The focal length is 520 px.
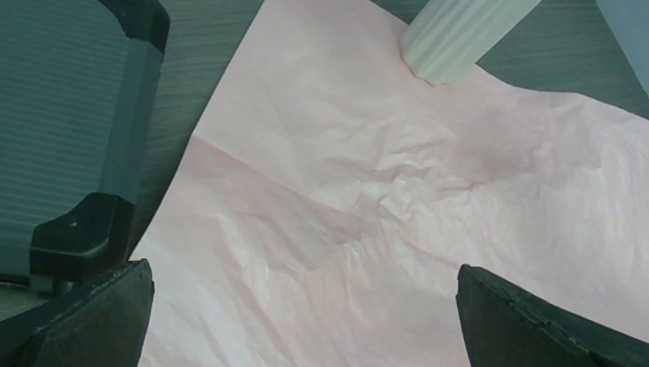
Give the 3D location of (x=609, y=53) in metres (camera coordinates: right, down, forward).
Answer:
(0.414, -0.188, 0.772)

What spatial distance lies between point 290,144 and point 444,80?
210 mm

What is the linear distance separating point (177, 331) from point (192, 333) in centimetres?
1.1

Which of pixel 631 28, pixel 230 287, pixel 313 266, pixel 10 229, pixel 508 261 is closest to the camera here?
pixel 10 229

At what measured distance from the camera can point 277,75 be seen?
513 millimetres

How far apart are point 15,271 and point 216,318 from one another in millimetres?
125

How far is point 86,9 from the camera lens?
1.121 feet

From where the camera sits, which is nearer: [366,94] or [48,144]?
[48,144]

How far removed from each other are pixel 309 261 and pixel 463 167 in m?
0.221

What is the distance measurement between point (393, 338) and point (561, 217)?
9.71 inches

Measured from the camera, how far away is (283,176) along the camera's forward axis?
1.535 ft

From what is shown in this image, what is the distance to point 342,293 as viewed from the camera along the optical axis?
43.5cm

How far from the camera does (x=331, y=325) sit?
0.417 metres

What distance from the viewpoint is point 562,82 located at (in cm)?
69.7

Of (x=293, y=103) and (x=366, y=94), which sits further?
(x=366, y=94)

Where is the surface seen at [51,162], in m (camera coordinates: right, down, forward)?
(-0.158, -0.012, 0.297)

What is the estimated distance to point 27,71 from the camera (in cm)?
31.1

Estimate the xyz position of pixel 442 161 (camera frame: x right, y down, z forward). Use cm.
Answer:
(12.3, -2.3, 54.8)

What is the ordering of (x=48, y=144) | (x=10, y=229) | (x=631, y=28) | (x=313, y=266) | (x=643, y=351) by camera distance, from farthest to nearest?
(x=631, y=28) > (x=313, y=266) > (x=48, y=144) > (x=10, y=229) > (x=643, y=351)

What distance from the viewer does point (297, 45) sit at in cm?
54.0

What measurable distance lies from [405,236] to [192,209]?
0.694 ft

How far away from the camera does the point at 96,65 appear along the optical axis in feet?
1.082

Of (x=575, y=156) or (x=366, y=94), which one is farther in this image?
(x=575, y=156)
